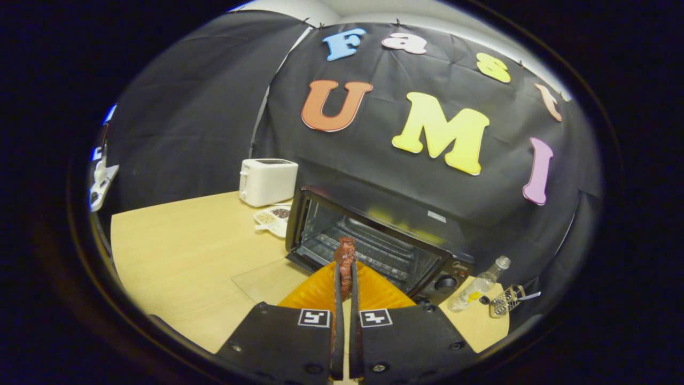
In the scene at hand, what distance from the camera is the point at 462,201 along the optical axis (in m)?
0.518

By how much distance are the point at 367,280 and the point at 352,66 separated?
85.8 centimetres

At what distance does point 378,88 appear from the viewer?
1.823 feet

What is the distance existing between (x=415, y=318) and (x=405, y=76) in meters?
0.796

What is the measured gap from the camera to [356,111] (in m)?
0.607

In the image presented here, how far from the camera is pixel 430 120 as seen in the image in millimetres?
514

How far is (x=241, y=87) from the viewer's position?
2.026 ft

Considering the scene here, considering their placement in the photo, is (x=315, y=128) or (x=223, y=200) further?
(x=315, y=128)

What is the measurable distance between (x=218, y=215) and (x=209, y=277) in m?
0.281

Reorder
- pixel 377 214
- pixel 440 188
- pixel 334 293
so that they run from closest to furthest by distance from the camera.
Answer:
pixel 334 293
pixel 377 214
pixel 440 188

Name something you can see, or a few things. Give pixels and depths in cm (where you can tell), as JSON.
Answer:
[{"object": "white toaster", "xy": [267, 182], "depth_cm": 55.2}, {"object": "wire basket", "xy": [505, 299]}, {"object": "clear bottle", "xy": [477, 286]}, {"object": "table", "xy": [176, 251]}, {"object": "small divided dish", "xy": [271, 218], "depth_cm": 50.4}, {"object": "wire rack", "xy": [385, 254]}]

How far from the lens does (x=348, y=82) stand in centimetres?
58.9

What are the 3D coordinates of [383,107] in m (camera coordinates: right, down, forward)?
(0.154, -0.385, 0.564)

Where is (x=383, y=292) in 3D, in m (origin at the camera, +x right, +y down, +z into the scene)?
(0.025, 0.067, 0.089)

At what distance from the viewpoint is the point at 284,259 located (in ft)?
1.192

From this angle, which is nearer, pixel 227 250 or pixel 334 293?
pixel 334 293

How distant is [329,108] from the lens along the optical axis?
64.4cm

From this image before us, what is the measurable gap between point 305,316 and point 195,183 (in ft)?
3.241
